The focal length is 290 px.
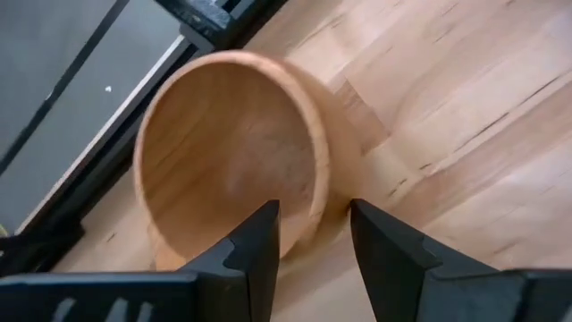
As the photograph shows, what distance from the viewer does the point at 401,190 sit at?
143 mm

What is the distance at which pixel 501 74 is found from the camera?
4.98 inches

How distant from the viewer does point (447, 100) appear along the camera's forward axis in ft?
0.442

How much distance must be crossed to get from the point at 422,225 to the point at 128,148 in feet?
0.648

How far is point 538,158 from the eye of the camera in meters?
0.122

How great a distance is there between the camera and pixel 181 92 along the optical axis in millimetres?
118

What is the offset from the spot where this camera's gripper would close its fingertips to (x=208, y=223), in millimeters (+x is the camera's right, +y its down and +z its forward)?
(-49, 10, 26)

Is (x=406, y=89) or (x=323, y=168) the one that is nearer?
(x=323, y=168)

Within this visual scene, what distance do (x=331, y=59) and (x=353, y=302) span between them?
12.9 cm

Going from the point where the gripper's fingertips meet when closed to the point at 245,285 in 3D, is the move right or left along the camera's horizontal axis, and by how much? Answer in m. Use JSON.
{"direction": "left", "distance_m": 0.019}

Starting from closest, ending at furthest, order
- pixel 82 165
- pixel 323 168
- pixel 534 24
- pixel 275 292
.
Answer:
pixel 323 168 → pixel 534 24 → pixel 275 292 → pixel 82 165

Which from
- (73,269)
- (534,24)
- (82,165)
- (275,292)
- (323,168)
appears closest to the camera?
(323,168)

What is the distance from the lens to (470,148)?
13.1 cm

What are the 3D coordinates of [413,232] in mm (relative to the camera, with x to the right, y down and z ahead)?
(33, 19, 77)

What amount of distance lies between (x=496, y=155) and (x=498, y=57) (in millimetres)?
43

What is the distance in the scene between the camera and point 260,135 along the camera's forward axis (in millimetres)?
151

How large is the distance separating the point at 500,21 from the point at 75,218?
0.313 meters

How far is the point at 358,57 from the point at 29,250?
11.14 inches

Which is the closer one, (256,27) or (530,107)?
(530,107)

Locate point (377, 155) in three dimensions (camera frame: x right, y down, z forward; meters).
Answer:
(0.044, -0.003, 0.147)

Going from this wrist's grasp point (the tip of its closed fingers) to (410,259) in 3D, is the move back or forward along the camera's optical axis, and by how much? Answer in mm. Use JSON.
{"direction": "back", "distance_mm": 46}

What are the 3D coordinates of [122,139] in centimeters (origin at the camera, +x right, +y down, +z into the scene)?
(-11.9, -1.5, 20.3)

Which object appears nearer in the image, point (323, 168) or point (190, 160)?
point (323, 168)

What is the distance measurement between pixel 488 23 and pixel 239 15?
4.83 inches

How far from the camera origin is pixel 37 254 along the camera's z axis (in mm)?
235

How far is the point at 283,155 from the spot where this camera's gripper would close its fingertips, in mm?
51

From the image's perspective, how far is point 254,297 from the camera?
0.204 feet
